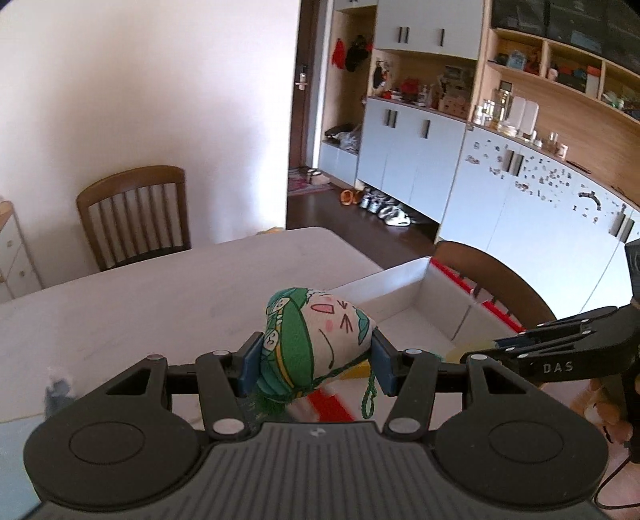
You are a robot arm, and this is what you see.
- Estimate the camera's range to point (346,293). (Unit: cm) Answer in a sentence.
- That's 39.3 cm.
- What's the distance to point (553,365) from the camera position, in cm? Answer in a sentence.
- It's roughly 12.9 cm from the lens.
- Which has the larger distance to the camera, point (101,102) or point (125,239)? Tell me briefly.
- Probably point (125,239).
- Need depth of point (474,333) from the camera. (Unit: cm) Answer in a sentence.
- The depth is 38.9 cm.
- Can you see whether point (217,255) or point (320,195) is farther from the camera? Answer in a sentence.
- My answer is point (320,195).
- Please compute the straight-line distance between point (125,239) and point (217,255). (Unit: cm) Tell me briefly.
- Roughly 75.4 cm in a straight line.
